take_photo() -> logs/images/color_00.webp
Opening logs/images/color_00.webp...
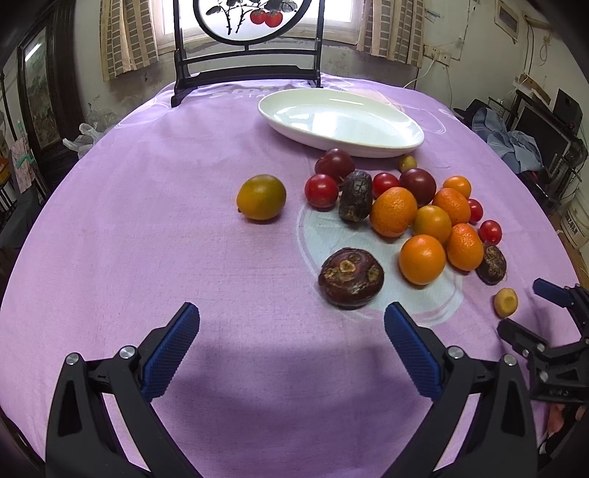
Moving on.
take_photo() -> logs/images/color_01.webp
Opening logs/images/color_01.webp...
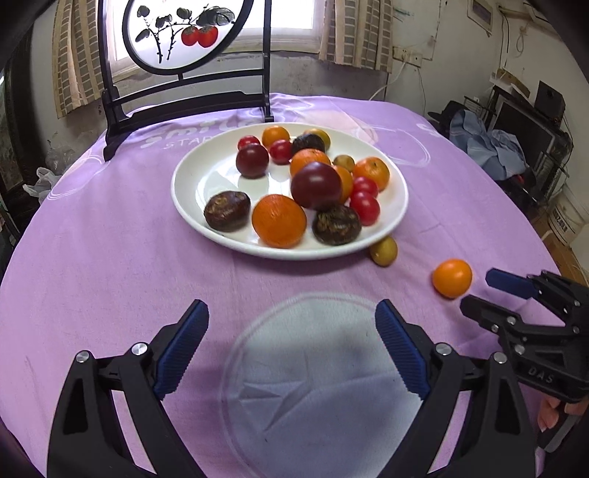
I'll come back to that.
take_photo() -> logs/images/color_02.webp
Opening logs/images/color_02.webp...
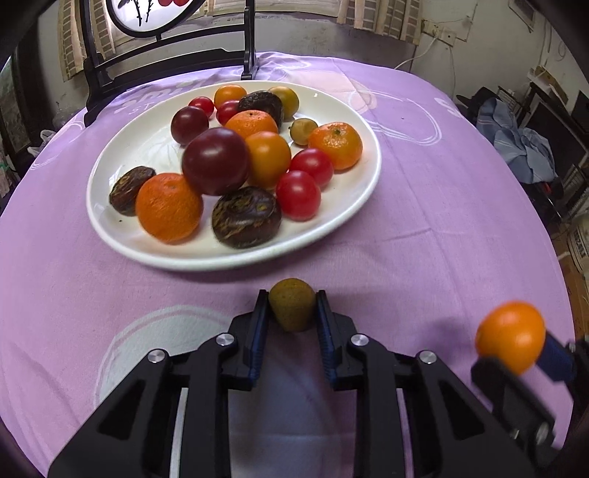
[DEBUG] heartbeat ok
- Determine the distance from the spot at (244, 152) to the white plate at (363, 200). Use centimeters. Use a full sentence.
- A string stretched from the spot at (244, 152) to the white plate at (363, 200) would measure 7.2cm.
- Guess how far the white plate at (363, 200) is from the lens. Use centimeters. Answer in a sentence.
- The distance between the camera and the white plate at (363, 200) comes out to 12.5cm.
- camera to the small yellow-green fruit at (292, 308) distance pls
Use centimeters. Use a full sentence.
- In this image, the depth of the small yellow-green fruit at (292, 308) is roughly 10.6cm.
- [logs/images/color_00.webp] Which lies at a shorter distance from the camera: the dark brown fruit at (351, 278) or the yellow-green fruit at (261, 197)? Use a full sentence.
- Looking at the dark brown fruit at (351, 278) and the yellow-green fruit at (261, 197), what sits nearer the lens is the dark brown fruit.
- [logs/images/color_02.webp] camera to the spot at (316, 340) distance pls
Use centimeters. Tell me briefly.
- The spot at (316, 340) is at a depth of 11.7cm.
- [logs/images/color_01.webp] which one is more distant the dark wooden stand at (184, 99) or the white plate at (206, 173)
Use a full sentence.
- Of the dark wooden stand at (184, 99) and the white plate at (206, 173), the one farther from the camera is the dark wooden stand.
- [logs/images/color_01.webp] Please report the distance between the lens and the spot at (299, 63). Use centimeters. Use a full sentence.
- Looking through the camera, the spot at (299, 63) is about 79.4cm away.
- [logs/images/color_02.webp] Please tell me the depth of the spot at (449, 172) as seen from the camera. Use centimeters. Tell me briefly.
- The spot at (449, 172) lies at roughly 20.0cm from the camera.
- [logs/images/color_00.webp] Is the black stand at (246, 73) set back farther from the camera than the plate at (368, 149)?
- yep
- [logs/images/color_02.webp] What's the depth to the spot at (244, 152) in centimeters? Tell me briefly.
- The spot at (244, 152) lies at roughly 11.5cm from the camera.
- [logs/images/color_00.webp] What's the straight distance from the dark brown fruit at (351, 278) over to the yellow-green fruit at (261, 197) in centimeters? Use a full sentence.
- The distance separating the dark brown fruit at (351, 278) and the yellow-green fruit at (261, 197) is roughly 8.9cm.
